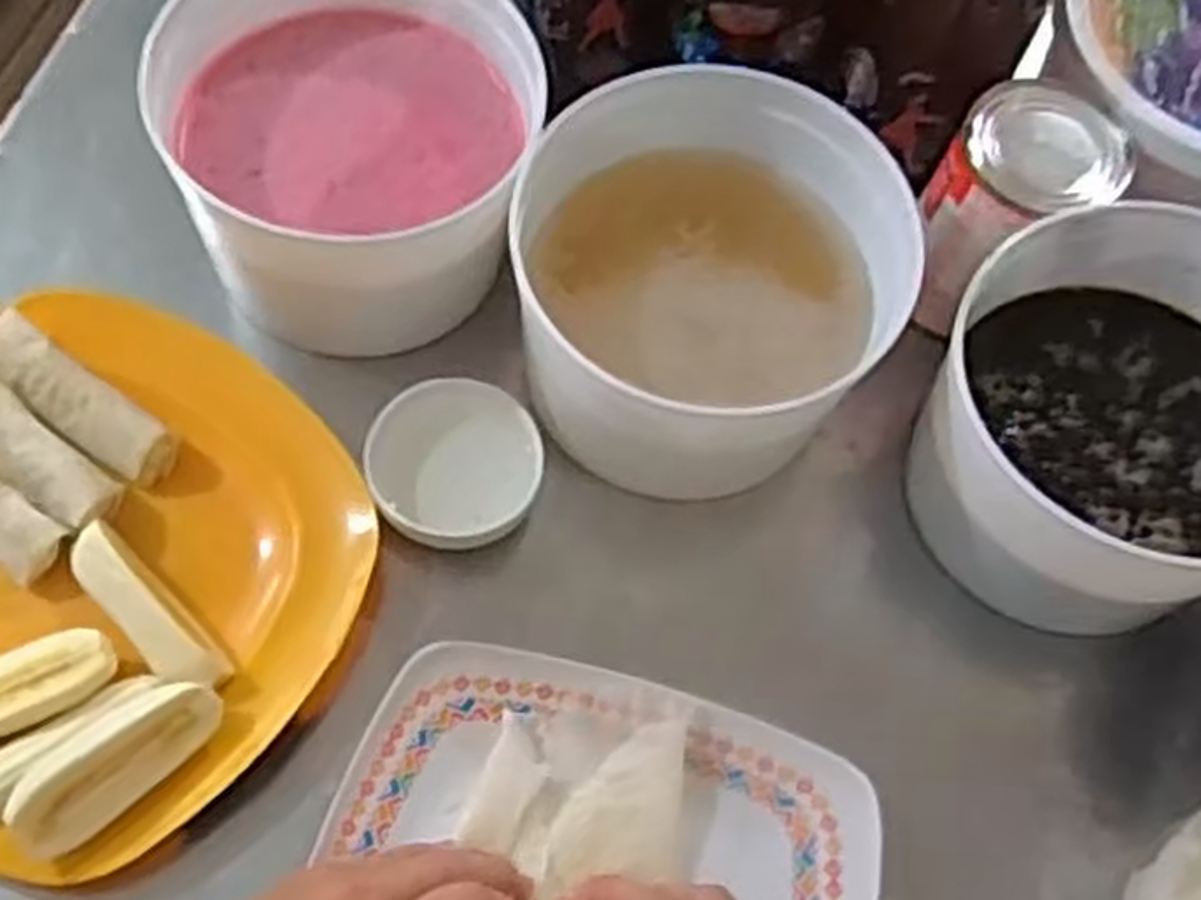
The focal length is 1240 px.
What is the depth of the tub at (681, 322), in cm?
55.8
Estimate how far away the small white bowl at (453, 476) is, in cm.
56.0
